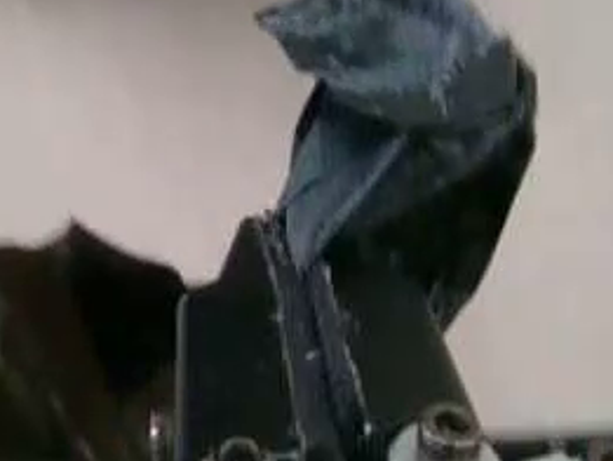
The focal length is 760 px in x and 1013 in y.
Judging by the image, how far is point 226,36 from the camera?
1.637 ft

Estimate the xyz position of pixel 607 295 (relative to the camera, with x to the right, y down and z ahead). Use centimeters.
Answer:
(20.0, 3.3, 55.2)

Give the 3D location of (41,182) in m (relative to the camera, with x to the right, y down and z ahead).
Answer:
(-0.196, -0.027, 0.546)

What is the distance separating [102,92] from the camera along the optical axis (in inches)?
20.37

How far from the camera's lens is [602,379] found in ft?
1.90

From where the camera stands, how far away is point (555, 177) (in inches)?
20.54

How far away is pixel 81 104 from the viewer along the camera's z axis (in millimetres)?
521

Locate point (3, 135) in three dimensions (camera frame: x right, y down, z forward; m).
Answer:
(-0.220, -0.052, 0.533)

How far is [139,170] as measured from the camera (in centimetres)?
53.8

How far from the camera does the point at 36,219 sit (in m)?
0.56

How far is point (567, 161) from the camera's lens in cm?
51.6

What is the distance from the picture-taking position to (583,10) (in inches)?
18.87
